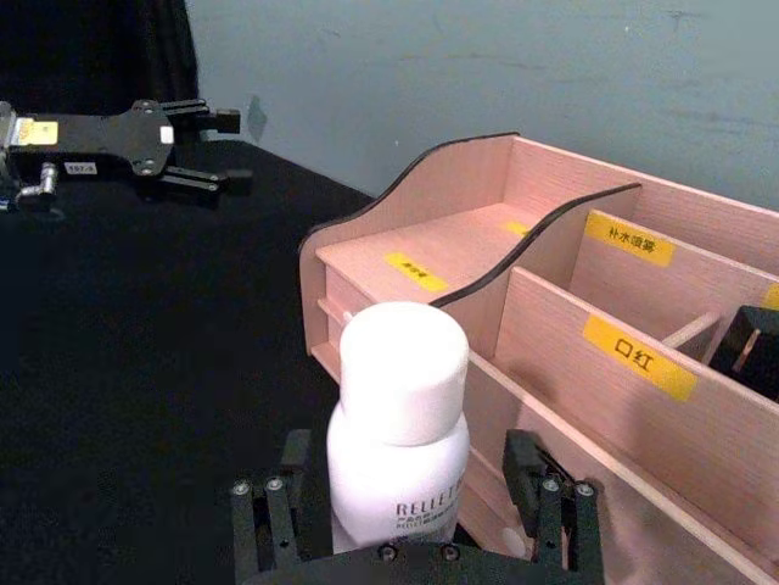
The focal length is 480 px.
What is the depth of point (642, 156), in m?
0.368
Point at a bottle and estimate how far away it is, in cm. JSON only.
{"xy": [398, 444], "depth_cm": 12.8}
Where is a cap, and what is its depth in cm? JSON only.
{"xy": [404, 350], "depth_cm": 12.5}
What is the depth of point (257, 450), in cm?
27.5
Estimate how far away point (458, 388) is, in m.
0.126
